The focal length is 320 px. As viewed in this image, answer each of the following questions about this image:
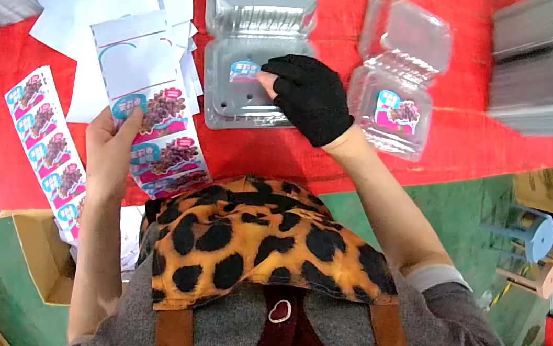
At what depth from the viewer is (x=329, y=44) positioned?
1.895 feet

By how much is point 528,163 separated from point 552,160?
150mm

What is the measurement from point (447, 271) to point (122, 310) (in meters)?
0.364

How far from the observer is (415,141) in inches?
22.57

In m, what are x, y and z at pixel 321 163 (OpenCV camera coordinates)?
(0.083, -0.017, 0.584)

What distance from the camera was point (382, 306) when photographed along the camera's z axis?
8.71 inches

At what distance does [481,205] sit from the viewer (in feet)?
6.442

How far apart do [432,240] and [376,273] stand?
192 millimetres

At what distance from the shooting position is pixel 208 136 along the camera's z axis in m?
0.555

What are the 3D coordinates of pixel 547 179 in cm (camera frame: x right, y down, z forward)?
(191.5, 6.3, 166.2)

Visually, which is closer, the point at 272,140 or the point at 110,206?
the point at 110,206

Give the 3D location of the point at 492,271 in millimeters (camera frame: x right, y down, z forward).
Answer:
(1778, 829, 2117)

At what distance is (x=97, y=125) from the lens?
12.84 inches

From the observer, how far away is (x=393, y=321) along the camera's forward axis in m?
0.210

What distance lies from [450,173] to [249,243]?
578mm

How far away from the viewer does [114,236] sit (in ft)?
1.147

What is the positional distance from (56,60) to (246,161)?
1.376ft

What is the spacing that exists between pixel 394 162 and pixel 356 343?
0.499 metres

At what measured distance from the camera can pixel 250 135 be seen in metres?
0.563
